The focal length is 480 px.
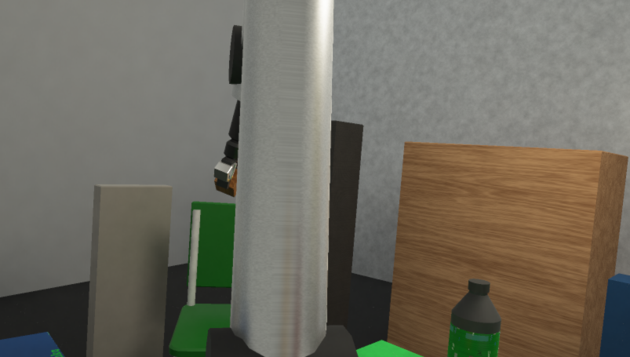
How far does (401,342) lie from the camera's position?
237.7 cm

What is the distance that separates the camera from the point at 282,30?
1.122 feet

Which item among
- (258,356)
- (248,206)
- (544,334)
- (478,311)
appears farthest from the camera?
(544,334)

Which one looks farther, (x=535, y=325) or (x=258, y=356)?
(x=535, y=325)

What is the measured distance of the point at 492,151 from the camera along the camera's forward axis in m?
2.066

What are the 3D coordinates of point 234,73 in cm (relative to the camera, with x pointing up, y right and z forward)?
(16.3, -12.4, 73.8)

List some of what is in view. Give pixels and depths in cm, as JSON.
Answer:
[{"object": "bottle", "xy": [474, 330], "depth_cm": 66.2}]

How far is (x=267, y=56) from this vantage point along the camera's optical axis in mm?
343

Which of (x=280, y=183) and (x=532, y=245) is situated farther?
(x=532, y=245)

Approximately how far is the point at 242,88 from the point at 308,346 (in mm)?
193

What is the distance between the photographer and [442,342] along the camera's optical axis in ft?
7.274

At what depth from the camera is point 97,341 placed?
184.3 cm

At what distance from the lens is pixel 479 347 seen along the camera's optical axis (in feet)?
2.169

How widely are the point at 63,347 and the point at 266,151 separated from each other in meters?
2.528

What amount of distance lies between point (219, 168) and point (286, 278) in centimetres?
50.4

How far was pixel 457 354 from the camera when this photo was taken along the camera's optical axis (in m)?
0.676

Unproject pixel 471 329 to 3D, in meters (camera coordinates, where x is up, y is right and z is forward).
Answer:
(-0.211, 0.218, 0.664)

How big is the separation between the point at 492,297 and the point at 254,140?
197.6cm
